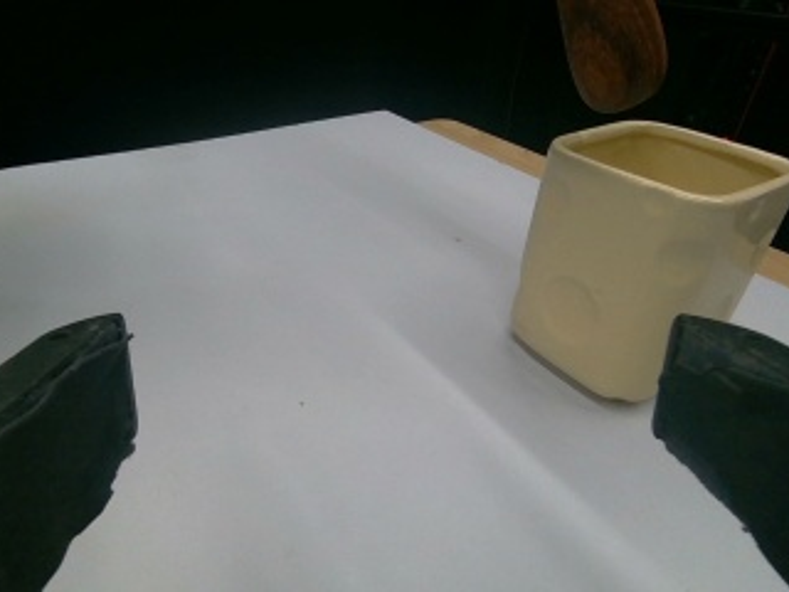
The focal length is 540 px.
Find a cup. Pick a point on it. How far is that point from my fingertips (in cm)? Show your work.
Where the fingertips would meet: pixel (389, 327), depth ≈ 11.2 cm
Cup: pixel (664, 198), depth ≈ 19.7 cm
Forward = object depth - fingertip depth = 19.7 - 11.2 = 8.5 cm
Right of the fingertips ≈ 10.9 cm
Down from the fingertips ≈ -4.2 cm
Total distance = √(forward² + right² + down²) = √(8.5² + 10.9² + (-4.2)²) = 14.4 cm
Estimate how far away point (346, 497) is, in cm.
21.3
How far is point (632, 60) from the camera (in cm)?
20.3
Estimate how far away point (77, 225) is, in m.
0.394
